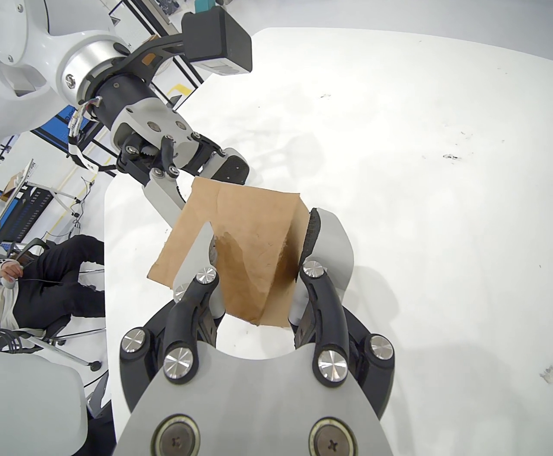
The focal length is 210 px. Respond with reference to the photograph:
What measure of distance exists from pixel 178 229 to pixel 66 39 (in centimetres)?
20.2

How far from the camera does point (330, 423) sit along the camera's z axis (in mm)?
48

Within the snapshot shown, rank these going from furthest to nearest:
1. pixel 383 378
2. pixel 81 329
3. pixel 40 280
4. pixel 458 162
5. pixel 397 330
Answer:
pixel 81 329 → pixel 40 280 → pixel 458 162 → pixel 397 330 → pixel 383 378

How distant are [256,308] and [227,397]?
0.170ft

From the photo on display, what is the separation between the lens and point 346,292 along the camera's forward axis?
0.164 m

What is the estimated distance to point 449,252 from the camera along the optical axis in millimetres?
140

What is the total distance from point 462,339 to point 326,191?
15.2cm

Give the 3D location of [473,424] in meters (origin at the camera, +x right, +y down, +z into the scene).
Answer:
(0.117, 0.111, 0.099)

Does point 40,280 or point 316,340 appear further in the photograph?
point 40,280

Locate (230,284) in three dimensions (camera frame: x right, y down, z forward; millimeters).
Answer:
(-18, 34, 114)

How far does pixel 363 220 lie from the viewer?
0.181 meters

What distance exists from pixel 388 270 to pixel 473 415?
92mm

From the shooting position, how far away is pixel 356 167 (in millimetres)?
207

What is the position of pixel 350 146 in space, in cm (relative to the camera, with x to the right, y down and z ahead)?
(9.2, -8.2, 22.1)

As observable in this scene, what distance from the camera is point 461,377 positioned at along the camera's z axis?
11.1 centimetres

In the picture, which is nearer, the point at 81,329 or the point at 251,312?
the point at 251,312

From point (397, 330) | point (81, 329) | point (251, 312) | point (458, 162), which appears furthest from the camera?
point (81, 329)

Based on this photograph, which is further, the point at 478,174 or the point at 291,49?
the point at 291,49

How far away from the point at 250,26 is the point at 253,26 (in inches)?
2.67

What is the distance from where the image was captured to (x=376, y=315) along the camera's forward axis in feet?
0.482

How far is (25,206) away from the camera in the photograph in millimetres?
2430

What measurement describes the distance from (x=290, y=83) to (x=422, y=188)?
26.7 cm

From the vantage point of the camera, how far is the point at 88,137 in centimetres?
102.1
